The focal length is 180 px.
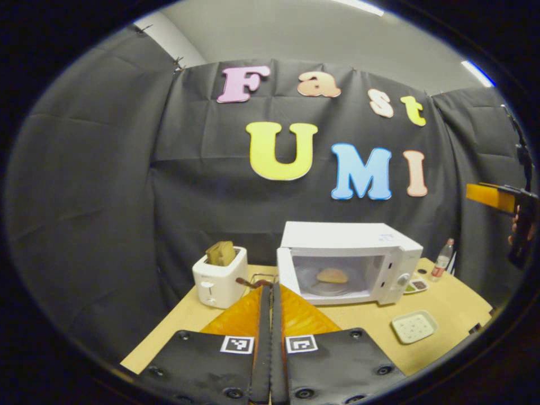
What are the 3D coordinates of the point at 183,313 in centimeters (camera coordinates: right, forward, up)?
(-27.3, 41.4, -39.6)

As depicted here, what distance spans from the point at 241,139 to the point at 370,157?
671 mm

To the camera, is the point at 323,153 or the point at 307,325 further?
the point at 323,153

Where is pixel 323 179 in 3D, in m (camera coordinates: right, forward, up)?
(0.254, 0.827, 0.124)

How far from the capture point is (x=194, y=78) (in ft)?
2.650

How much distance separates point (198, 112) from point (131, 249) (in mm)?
851

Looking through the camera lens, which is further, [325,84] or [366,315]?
[325,84]

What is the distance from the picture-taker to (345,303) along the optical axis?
47.0 cm

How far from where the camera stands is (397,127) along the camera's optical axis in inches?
32.00

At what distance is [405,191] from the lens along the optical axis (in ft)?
2.668

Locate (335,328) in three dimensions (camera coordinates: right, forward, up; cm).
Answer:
(3.6, 7.1, -7.9)

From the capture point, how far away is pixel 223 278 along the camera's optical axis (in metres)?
0.443

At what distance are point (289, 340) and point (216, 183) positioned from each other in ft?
2.624

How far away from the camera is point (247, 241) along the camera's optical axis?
2.689 feet

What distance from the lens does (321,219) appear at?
83.3 cm

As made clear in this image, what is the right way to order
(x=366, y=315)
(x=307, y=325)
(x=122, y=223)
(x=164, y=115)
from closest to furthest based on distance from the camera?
(x=307, y=325) → (x=366, y=315) → (x=122, y=223) → (x=164, y=115)

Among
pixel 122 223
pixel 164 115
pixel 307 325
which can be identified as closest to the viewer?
pixel 307 325

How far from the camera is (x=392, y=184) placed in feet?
2.677

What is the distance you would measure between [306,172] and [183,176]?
1.920ft

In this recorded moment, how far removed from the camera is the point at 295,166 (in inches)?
32.32

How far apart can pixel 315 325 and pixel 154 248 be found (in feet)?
3.128

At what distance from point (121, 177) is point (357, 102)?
1.313 meters
